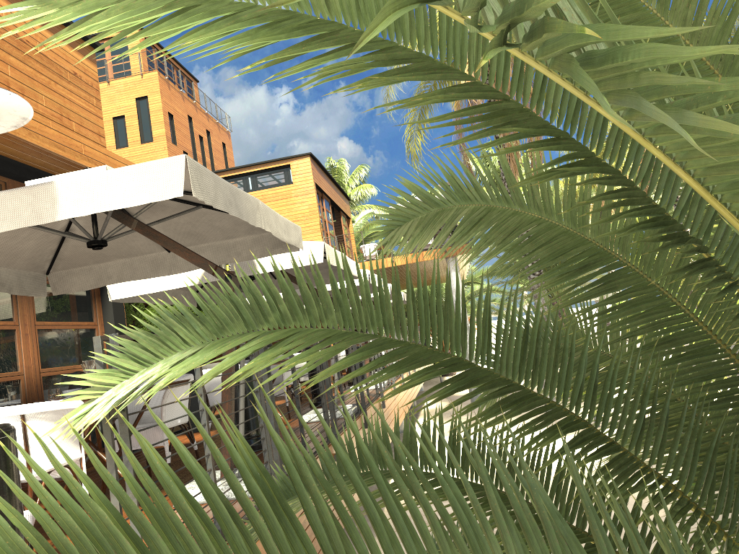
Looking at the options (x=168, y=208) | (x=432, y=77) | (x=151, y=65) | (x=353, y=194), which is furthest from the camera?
(x=353, y=194)

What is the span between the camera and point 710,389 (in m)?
1.78

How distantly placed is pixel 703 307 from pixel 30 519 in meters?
3.20

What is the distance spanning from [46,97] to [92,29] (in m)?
5.98

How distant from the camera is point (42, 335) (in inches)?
241

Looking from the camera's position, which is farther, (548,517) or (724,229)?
(724,229)

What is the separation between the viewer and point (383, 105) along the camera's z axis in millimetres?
1302

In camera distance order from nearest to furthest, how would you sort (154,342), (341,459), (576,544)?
(341,459)
(576,544)
(154,342)

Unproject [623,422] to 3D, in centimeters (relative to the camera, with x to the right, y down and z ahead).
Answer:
(64, 40, 161)

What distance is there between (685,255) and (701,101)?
1.64 meters

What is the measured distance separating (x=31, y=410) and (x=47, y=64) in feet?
15.7

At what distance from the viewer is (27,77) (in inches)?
249

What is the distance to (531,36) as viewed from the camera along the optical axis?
0.49 meters

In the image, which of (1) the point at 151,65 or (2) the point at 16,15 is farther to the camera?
(1) the point at 151,65

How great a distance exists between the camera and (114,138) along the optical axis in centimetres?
3072

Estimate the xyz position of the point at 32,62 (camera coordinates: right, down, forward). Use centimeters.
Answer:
(-340, -204, 646)

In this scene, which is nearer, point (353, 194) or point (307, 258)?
point (307, 258)

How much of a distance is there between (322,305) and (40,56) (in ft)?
20.1

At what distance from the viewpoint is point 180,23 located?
1398 mm

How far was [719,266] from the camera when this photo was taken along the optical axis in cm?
135

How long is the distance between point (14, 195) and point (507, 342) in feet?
8.97

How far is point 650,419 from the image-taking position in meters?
1.65

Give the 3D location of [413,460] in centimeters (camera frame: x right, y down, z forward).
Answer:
(7, 33, 106)
